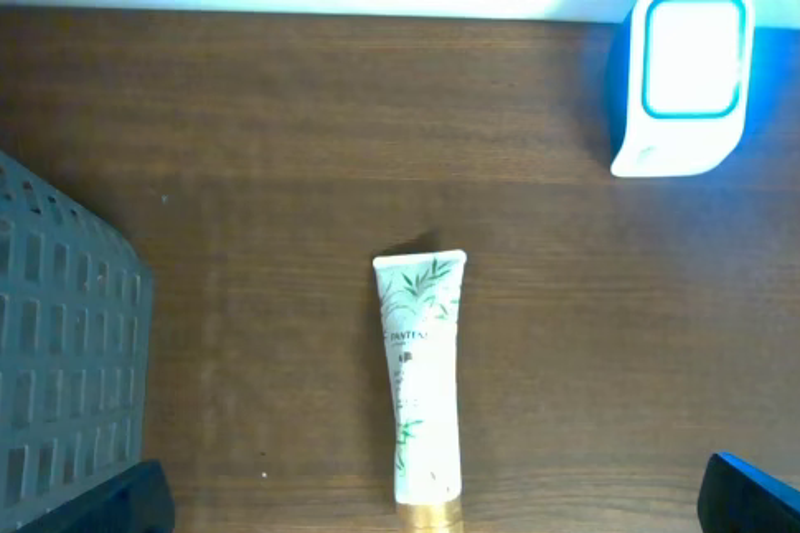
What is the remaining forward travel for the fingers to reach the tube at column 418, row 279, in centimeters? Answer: 31 centimeters
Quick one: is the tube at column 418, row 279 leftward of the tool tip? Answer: yes
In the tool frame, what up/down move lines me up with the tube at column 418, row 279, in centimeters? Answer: 10 centimeters down
